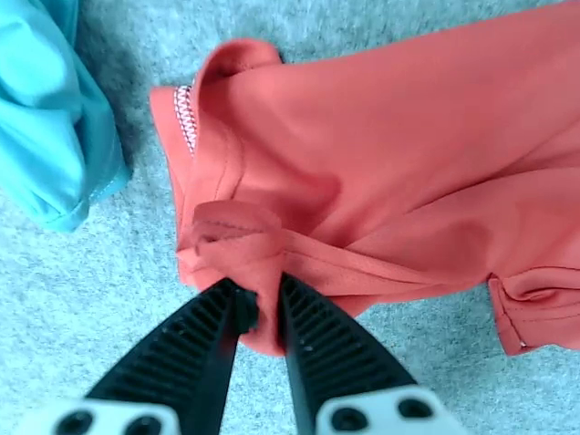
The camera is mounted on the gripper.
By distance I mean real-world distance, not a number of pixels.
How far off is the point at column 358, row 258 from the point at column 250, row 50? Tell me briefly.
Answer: It comes to 8.9 centimeters.
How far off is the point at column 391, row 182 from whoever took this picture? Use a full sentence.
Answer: The camera is 16.7 centimeters from the point at column 391, row 182.
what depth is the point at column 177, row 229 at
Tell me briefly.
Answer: The depth is 18.6 centimeters.
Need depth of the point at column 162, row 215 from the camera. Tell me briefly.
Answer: Around 18.9 centimeters.
